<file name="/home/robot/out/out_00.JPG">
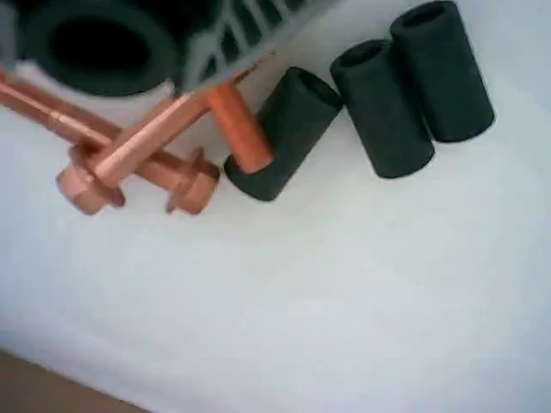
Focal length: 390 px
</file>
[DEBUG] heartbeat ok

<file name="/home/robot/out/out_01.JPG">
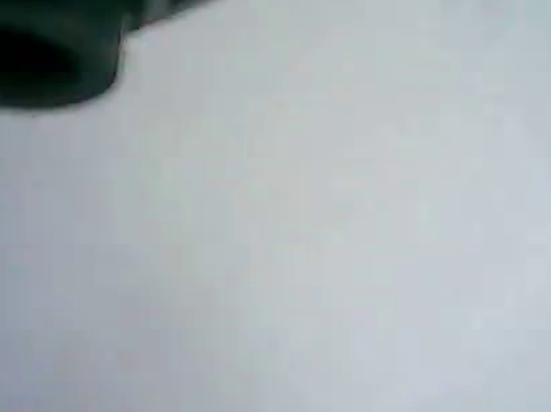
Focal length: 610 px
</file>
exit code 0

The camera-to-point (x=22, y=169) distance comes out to 17.8 centimetres.
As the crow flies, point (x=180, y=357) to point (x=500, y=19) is 13.8 centimetres.
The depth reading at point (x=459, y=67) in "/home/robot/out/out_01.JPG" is 16.9 centimetres.
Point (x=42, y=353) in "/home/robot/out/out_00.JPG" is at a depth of 21.5 centimetres.
